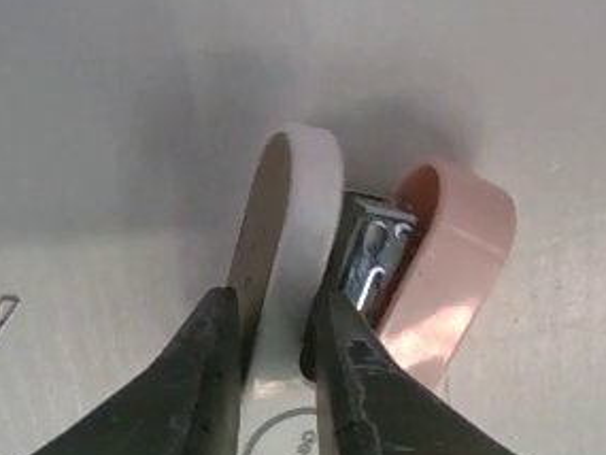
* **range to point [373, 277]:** 0.149 m
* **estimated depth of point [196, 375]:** 0.104 m
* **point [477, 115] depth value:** 0.167 m
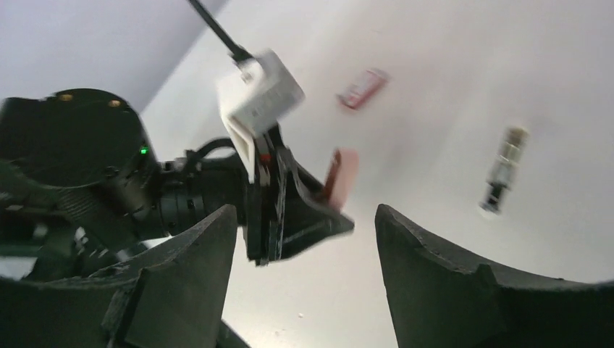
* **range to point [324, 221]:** 0.265 m
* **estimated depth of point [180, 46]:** 0.798 m
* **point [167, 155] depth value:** 0.623 m
